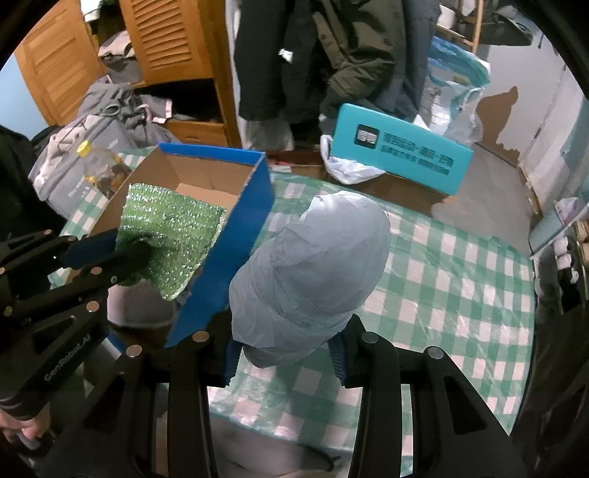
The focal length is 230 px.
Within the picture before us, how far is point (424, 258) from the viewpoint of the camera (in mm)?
332

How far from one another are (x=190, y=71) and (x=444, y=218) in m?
1.146

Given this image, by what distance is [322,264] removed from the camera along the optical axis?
0.209ft

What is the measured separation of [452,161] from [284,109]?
456 millimetres

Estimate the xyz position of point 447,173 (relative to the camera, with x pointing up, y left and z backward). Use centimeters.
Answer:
(15.5, -39.0, -43.1)

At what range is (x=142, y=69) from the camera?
1.937ft

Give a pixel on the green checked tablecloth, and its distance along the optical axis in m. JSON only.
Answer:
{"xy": [441, 279], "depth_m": 0.315}

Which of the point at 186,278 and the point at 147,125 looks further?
the point at 147,125

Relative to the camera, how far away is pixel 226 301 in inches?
11.81

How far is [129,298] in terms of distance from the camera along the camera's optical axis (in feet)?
0.744

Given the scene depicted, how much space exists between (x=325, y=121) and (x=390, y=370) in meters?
0.656

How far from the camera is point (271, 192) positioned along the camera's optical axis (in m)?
0.359

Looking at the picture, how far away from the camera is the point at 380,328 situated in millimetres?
289

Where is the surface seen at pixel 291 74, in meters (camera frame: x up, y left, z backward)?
(0.411, -0.014, -0.465)

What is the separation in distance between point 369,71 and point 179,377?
0.527m

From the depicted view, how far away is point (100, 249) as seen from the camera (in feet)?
0.387

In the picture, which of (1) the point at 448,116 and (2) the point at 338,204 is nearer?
(2) the point at 338,204

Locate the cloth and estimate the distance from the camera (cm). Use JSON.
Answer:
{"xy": [169, 235], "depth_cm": 13.8}

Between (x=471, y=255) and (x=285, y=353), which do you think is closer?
(x=285, y=353)
